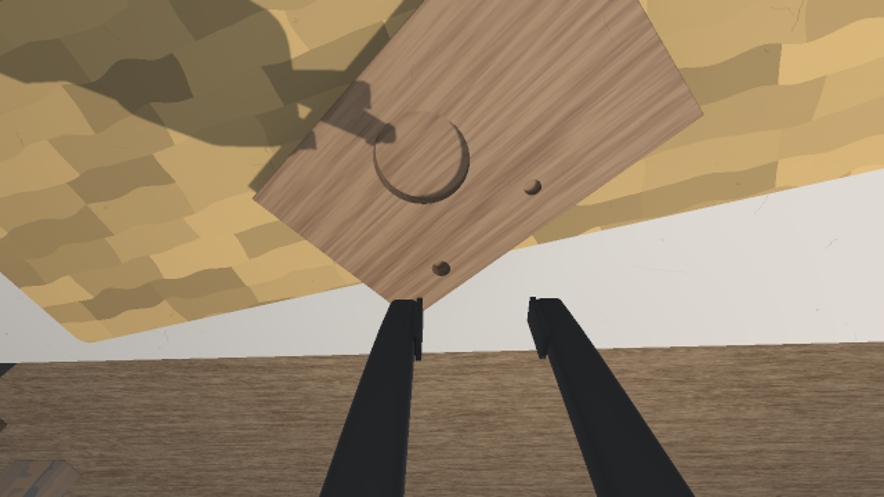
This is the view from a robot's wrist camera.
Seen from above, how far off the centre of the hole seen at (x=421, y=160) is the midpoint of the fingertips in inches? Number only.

0.9

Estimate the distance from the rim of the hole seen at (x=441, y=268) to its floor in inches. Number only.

0.4

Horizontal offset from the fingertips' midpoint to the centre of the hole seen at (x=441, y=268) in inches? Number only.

2.5

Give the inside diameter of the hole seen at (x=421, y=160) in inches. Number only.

1.9

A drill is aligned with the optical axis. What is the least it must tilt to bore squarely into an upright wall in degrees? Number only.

56

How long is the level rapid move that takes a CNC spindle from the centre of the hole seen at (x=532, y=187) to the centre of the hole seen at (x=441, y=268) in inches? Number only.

2.7

